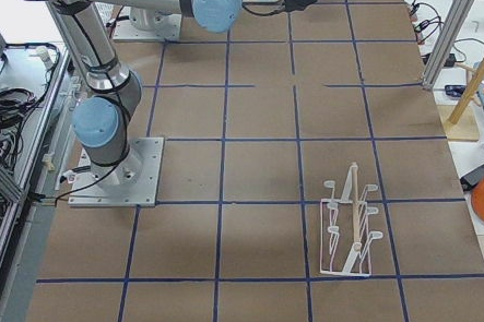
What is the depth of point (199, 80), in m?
1.434
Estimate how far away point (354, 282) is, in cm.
105.7
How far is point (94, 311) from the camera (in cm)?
102.3
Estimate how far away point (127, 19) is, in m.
1.569
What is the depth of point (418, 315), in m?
1.007
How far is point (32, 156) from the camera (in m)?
2.122
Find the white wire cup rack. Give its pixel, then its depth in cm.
(344, 234), 111.8 cm
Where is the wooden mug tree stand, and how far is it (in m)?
(475, 78), 1.253 m
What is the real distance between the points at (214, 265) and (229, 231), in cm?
10.8
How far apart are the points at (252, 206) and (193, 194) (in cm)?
18.0
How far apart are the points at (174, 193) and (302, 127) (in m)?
0.471
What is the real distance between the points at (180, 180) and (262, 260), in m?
0.363
